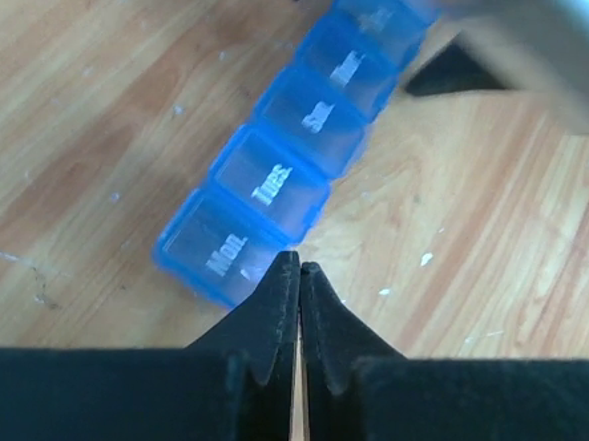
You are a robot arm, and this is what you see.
- What's the depth to the spot at pixel [557, 130] in cm? Leave out the unit.
= 27.3
- What is the direct line distance between the spot at pixel [360, 258] and the spot at pixel [266, 113] in cm? Leave out the unit.
= 7.1
- What is the depth value of the spot at pixel [388, 315] in cm? Leave out the unit.
= 21.2
- Determine whether the spot at pixel [360, 258] or the spot at pixel [266, 113] is closer to the camera.
= spot at pixel [266, 113]
- Camera-to-spot at pixel [261, 133] range in cm? Leave out the unit.
= 17.6
- At what distance from the camera does the spot at pixel [368, 156] appear in cm? Leave out the unit.
= 22.0
- Compute the depth of the spot at pixel [391, 160] in camera coordinates. Answer in cm. Leave out the unit.
= 22.4
